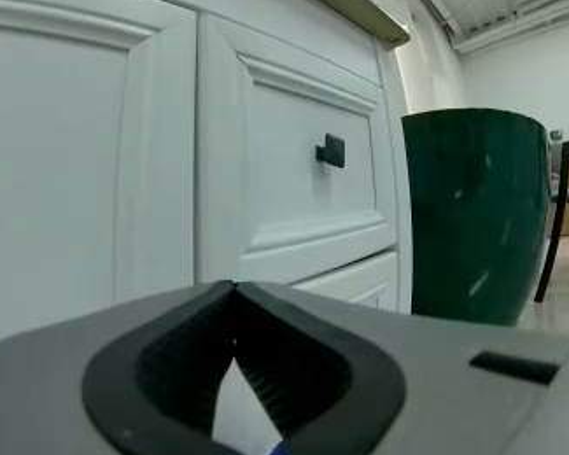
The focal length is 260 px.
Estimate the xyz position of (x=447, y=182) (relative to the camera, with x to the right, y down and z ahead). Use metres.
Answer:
(0.407, -0.093, 0.624)

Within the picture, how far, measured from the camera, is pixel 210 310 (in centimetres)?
9.6

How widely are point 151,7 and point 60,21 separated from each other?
0.218ft

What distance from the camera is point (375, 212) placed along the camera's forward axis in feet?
1.123

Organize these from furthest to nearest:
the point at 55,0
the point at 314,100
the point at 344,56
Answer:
the point at 344,56 > the point at 314,100 > the point at 55,0

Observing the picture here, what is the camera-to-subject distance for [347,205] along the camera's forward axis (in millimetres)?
303

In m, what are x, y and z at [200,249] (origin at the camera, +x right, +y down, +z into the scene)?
(-0.056, 0.016, 0.176)

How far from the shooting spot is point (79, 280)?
0.129m

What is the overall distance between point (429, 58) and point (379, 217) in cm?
328.1

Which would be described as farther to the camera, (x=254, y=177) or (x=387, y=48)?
(x=387, y=48)

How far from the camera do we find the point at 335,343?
0.249 feet

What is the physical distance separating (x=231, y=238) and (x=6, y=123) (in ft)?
0.537

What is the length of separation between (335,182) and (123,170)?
0.700 ft

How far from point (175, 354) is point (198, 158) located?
130 millimetres

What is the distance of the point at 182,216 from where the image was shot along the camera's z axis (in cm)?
16.6

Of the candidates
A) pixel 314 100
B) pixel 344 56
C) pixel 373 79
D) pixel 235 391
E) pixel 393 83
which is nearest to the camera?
pixel 235 391

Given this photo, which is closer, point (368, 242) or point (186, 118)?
point (186, 118)

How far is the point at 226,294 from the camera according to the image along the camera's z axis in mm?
105

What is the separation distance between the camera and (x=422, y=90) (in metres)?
2.290

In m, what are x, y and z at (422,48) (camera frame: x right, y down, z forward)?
(1.671, -1.910, 2.463)

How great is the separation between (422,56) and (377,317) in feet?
10.935

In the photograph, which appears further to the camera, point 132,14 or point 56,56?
point 132,14

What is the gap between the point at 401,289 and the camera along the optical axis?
0.399 metres
